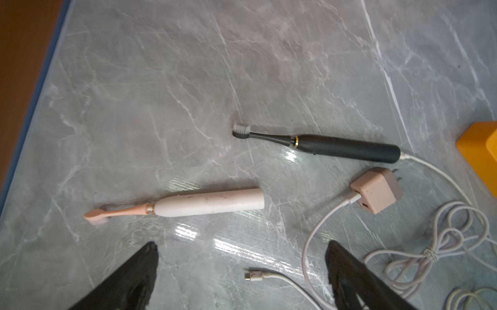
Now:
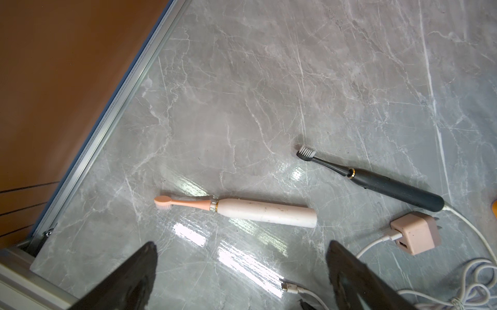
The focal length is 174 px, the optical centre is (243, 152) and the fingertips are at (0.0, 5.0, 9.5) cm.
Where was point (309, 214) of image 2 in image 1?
[255, 195]
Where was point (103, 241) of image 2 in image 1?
[43, 271]
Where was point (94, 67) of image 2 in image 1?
out of view
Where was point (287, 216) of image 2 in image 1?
[231, 203]
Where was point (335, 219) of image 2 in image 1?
[290, 194]
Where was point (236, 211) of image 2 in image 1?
[176, 209]
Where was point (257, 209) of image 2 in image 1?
[198, 202]
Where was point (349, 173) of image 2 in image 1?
[293, 141]
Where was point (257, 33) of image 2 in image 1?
[164, 8]
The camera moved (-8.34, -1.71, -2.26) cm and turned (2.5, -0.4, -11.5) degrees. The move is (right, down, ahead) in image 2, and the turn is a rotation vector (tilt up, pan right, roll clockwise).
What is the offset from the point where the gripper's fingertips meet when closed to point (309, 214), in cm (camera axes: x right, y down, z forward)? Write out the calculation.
Match in image 1: (255, 195)
Lens distortion: small
Corrected for the turn = (255, 195) rotated by (-2.5, 0.4, 11.5) degrees = (247, 205)
Disparity in x = 247 - 309 = -62 px
Pixels from centre = 247 - 243 = 4 px
Depth = (focal length * move right - pixels from centre * move ahead) / disparity = (174 * (-8.34) - 4 * (-2.26)) / (-62) = (-1451.16 - (-9.04)) / (-62) = -1442.12 / (-62) = 23.3 cm
Right of the camera ~ 8.8 cm
Down from the camera ~ 7.8 cm
From the fingertips = (right, down, depth) - fingertips = (8.8, 7.8, 23.3) - (0.0, 5.0, 9.5) = (8.8, 2.8, 13.8) cm
Would closing now pinch that exact spot? no
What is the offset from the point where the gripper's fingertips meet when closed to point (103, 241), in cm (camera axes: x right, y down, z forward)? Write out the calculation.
Match in image 1: (43, 271)
Lens distortion: small
Corrected for the turn = (43, 271) rotated by (-2.5, 0.4, 11.5) degrees = (20, 238)
Disparity in x = 20 - 103 = -83 px
Pixels from centre = 20 - 243 = -223 px
Depth = (focal length * move right - pixels from centre * move ahead) / disparity = (174 * (-8.34) - (-223) * (-2.26)) / (-83) = (-1451.16 - 503.98) / (-83) = -1955.14 / (-83) = 23.6 cm
Right of the camera ~ -19.0 cm
Down from the camera ~ 11.3 cm
From the fingertips = (right, down, depth) - fingertips = (-19.0, 11.3, 23.6) - (0.0, 5.0, 9.5) = (-19.0, 6.3, 14.1) cm
Would closing now pinch that exact spot? no
